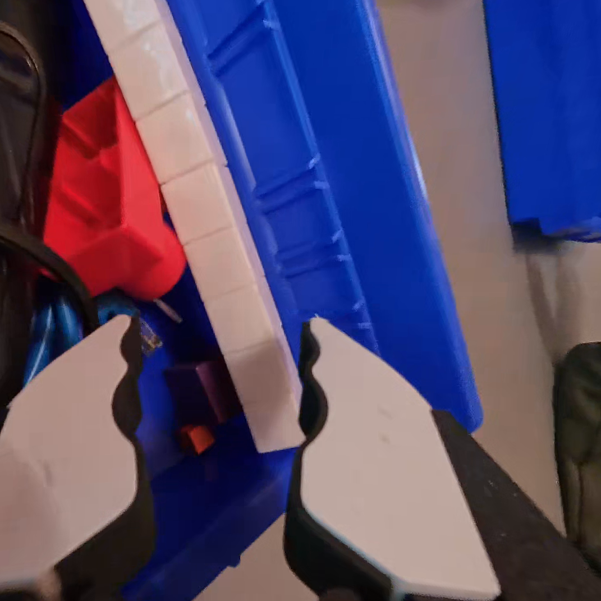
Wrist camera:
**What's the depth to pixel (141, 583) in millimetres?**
111 millimeters

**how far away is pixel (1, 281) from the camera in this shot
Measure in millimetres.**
97 millimeters

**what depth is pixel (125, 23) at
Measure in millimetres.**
138 millimeters

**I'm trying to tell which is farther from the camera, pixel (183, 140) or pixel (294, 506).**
pixel (183, 140)

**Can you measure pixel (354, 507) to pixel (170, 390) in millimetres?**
126 millimeters

